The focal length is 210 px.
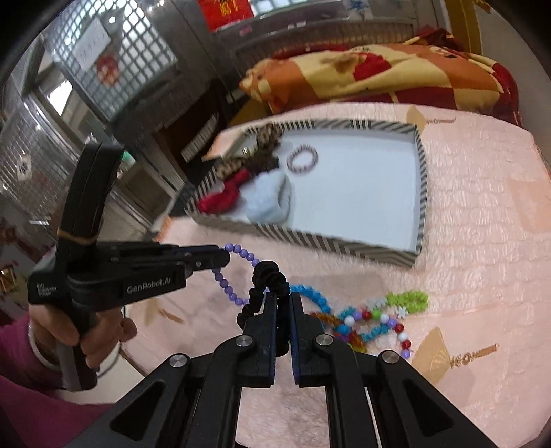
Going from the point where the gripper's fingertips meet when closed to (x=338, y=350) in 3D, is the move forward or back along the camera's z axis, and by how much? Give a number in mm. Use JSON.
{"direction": "back", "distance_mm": 62}

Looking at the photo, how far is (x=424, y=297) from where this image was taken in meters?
0.161

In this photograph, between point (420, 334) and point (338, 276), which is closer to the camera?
point (420, 334)

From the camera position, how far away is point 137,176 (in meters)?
1.618

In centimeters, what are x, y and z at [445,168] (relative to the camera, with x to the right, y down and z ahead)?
(24.5, -11.0, 22.2)

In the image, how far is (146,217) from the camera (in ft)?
6.098

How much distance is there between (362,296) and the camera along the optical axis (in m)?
0.194

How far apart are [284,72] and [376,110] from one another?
20.4cm

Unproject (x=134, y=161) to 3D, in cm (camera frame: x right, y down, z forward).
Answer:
(-133.1, -76.3, 153.6)

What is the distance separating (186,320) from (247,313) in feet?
0.538

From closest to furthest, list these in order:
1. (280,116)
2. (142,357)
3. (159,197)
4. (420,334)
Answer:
(420,334) → (142,357) → (280,116) → (159,197)

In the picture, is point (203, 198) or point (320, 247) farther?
point (203, 198)

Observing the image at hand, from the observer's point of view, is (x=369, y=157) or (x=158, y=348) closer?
(x=158, y=348)

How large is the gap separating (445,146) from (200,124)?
62.9 centimetres

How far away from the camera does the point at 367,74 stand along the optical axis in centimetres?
28.7

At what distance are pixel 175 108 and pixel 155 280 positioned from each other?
94.3cm

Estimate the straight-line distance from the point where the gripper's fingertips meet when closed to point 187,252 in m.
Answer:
0.101

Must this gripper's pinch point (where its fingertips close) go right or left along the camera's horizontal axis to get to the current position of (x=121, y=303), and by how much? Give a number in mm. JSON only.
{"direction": "left", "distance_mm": 92}

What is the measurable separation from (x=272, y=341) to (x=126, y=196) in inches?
84.90

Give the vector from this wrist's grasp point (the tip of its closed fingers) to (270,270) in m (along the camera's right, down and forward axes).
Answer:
(-0.005, -0.020, 0.004)

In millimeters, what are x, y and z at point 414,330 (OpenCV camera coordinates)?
(129, 81, 157)

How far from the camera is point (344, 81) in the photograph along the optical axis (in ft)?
1.017

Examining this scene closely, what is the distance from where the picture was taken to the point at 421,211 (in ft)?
0.594

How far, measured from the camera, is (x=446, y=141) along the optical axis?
240 mm

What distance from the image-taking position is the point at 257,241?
27.4cm

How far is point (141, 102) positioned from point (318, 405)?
3.851 ft

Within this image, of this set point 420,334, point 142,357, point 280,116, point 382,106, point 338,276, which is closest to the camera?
point 420,334
